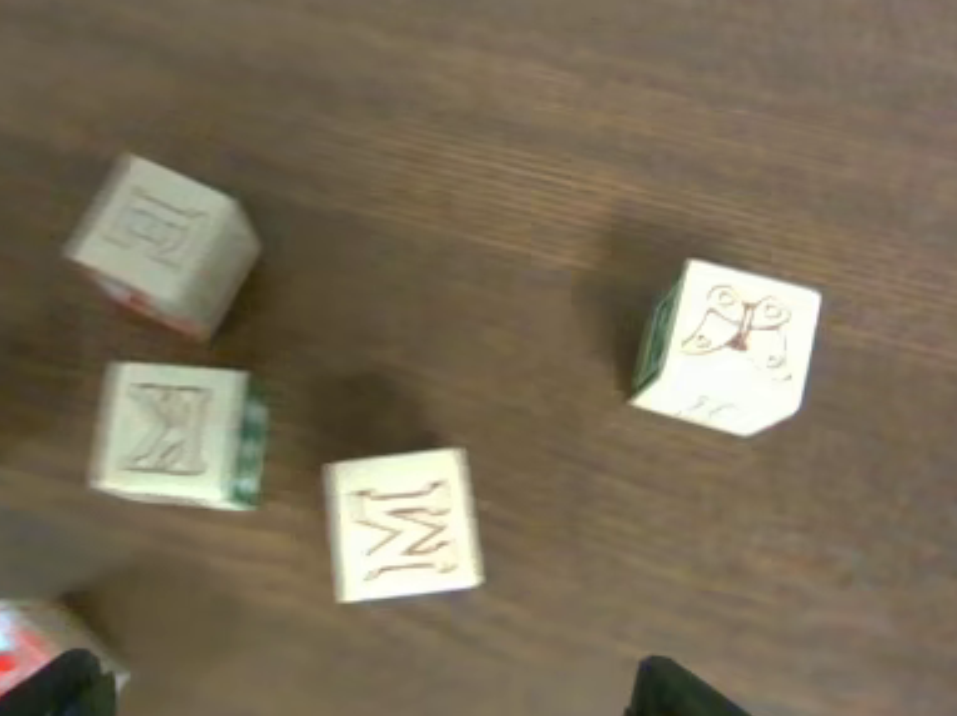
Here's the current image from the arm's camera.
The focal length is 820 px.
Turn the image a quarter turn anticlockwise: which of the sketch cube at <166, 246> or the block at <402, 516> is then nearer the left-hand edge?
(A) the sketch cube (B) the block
A
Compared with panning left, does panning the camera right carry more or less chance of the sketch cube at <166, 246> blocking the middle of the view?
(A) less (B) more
A
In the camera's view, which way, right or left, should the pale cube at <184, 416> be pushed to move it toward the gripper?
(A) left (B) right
B
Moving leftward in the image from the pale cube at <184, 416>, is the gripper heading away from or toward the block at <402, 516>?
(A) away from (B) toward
A
